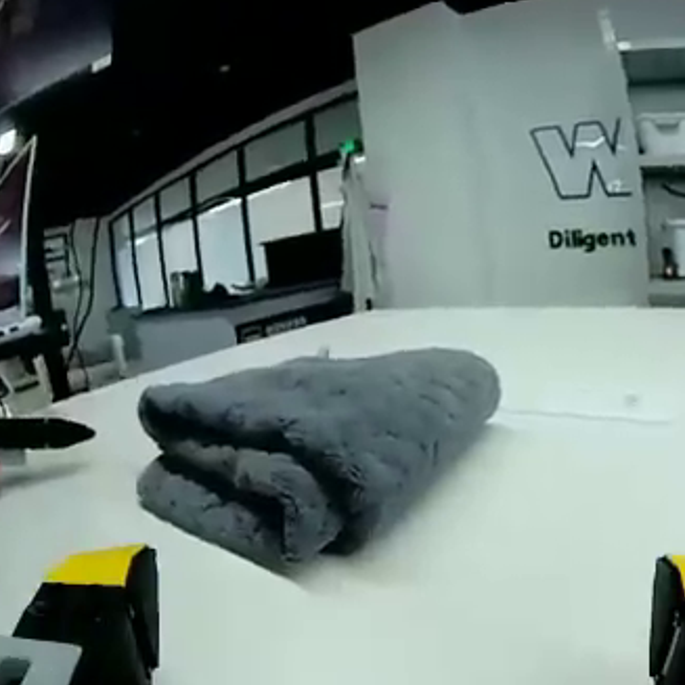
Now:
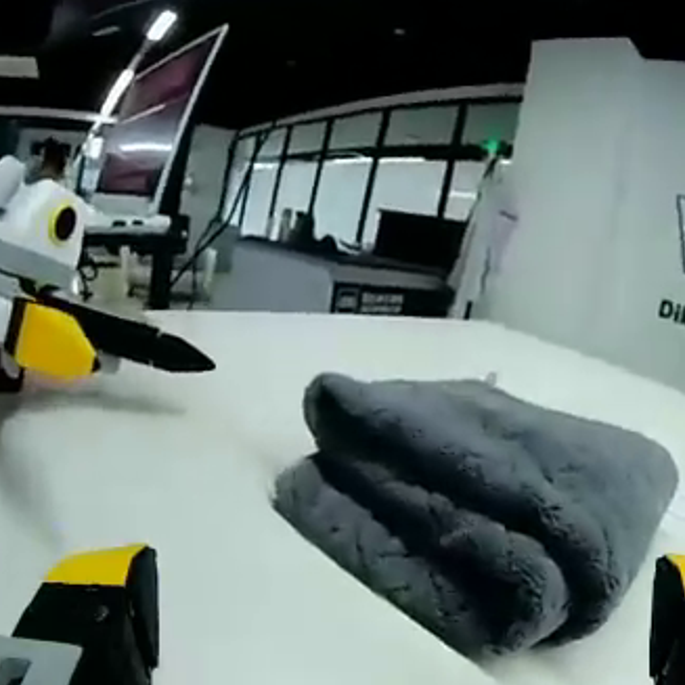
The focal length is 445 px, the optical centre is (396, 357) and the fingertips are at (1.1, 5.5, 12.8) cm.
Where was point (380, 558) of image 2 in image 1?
[204, 512]
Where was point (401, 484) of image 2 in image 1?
[203, 449]
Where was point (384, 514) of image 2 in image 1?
[201, 478]
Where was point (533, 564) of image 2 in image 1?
[282, 472]
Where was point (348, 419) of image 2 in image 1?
[166, 416]
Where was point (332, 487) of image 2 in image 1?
[170, 473]
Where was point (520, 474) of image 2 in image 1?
[275, 408]
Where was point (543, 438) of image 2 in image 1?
[321, 376]
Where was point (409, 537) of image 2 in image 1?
[220, 489]
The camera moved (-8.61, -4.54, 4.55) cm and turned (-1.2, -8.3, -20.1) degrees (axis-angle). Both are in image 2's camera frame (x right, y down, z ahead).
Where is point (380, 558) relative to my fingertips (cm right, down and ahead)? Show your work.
Match in image 1: (204, 512)
Lens distortion: too large to triangulate
Estimated depth ≈ 18.4 cm
Right of the camera ≈ -0.7 cm
Down from the camera ≈ 9.0 cm
From the fingertips = (right, down, depth) − fingertips = (-0.7, 9.0, 18.4) − (1.1, 5.5, 12.8) = (-1.8, 3.5, 5.6) cm
Between the fingers? no
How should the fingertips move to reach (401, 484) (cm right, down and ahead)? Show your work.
Match in image 1: (203, 449)
Lens distortion: too large to triangulate
Estimated depth ≈ 19.7 cm
Right of the camera ≈ 0.2 cm
Down from the camera ≈ 5.8 cm
From the fingertips = (right, down, depth) − fingertips = (0.2, 5.8, 19.7) − (1.1, 5.5, 12.8) = (-0.9, 0.3, 6.9) cm
Between the fingers? no
